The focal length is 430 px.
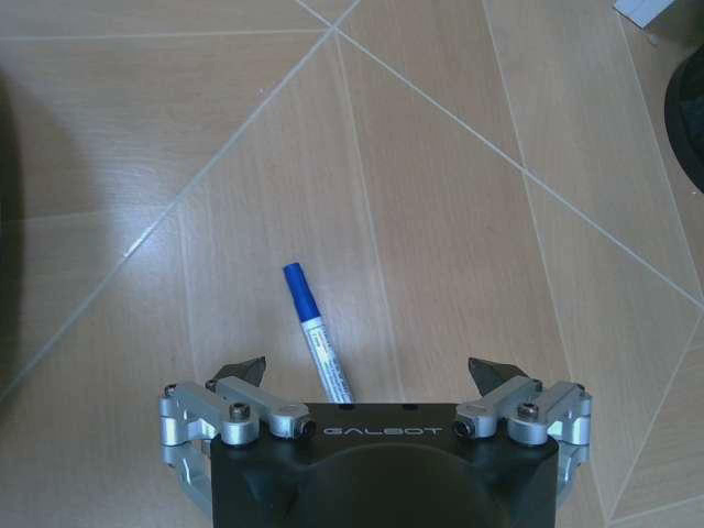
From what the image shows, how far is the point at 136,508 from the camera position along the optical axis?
0.887 feet

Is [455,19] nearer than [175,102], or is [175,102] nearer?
[175,102]

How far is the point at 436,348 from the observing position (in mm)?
323

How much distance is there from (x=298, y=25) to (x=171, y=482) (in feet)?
1.147

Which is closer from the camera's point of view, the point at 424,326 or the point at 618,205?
the point at 424,326

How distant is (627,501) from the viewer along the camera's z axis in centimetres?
32.9

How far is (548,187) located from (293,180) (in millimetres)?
214

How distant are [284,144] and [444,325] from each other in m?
0.184

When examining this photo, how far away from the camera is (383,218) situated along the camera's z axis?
0.331m

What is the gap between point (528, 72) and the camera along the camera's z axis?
37.7 cm

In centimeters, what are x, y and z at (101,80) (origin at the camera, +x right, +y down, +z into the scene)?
(-17.9, -13.6, 31.0)

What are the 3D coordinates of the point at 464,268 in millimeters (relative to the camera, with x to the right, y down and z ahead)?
(92, 1, 337)

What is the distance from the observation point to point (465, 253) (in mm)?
339

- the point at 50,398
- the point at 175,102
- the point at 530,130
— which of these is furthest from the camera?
the point at 530,130

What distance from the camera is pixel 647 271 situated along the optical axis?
1.200ft

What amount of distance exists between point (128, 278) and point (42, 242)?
6.1 centimetres

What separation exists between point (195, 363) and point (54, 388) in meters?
0.089

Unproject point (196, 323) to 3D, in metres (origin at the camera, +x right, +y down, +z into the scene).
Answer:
(-0.103, 0.039, 0.294)

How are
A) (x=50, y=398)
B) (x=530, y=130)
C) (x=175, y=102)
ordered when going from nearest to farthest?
1. (x=50, y=398)
2. (x=175, y=102)
3. (x=530, y=130)

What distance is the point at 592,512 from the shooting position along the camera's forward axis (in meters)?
0.321

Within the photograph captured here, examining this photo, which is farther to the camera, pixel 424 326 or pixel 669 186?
pixel 669 186

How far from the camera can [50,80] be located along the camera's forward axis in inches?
11.97
